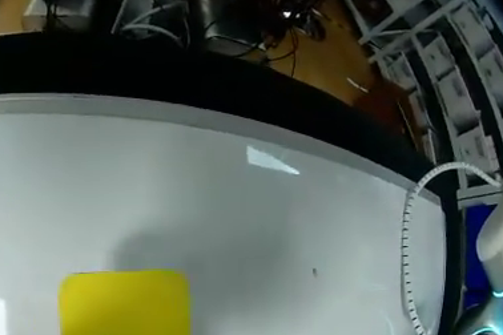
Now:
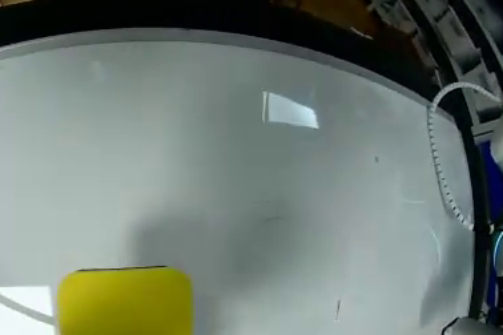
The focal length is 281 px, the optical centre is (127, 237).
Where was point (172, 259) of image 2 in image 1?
out of view
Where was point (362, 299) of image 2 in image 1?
out of view
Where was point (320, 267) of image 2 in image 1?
out of view
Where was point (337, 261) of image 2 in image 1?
out of view
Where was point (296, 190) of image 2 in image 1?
hidden
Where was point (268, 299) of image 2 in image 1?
out of view
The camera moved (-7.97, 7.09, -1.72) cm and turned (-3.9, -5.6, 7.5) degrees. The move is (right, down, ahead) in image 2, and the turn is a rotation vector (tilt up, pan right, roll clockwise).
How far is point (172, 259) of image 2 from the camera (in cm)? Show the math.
Match in image 1: out of view, so can't triangulate
Estimated depth ≈ 18.7 cm
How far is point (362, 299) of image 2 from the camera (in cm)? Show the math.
Match in image 1: out of view, so can't triangulate
Estimated depth ≈ 18.7 cm
